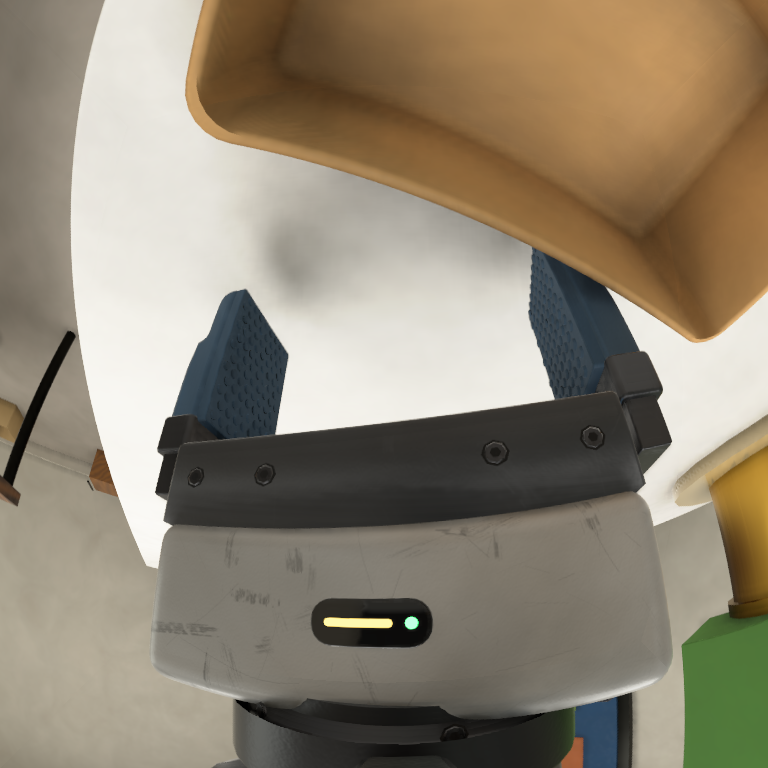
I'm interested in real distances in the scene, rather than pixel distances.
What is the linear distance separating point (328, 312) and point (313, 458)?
0.11 m

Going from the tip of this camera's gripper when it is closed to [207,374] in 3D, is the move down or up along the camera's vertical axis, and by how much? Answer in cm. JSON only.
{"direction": "down", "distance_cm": 2.6}

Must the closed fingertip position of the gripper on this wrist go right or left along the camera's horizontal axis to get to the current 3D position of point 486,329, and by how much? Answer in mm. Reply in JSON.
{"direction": "right", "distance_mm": 45}

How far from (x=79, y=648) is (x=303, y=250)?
333.2cm

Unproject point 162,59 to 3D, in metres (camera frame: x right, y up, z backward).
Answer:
(-0.067, 0.098, -0.071)

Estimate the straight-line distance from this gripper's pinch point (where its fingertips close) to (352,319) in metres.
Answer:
0.04

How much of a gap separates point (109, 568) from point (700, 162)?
132.43 inches

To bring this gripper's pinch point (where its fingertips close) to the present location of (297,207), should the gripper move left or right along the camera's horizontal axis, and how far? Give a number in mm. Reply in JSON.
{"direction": "left", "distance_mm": 34}

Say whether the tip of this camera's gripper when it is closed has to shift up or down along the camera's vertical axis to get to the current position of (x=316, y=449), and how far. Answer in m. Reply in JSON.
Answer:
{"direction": "down", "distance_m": 0.042}

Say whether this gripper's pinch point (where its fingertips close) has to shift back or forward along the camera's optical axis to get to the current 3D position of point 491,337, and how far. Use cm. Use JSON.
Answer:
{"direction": "forward", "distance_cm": 5.2}

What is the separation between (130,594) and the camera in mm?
2128

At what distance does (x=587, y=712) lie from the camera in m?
1.44

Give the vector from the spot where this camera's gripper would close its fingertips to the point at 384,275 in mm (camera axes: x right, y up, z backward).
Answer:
(-3, 15, -21)

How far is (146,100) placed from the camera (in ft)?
0.27

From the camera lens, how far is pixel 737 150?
73mm

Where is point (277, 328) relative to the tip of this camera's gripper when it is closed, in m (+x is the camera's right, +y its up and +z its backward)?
(-0.054, -0.003, -0.046)

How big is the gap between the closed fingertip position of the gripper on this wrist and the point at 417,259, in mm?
26

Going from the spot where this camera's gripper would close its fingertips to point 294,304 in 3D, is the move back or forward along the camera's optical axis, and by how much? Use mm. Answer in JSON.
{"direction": "forward", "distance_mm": 33}

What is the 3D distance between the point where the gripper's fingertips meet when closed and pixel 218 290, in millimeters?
81

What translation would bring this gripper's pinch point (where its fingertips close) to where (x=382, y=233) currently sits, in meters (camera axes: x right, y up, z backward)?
(-0.004, 0.026, -0.005)
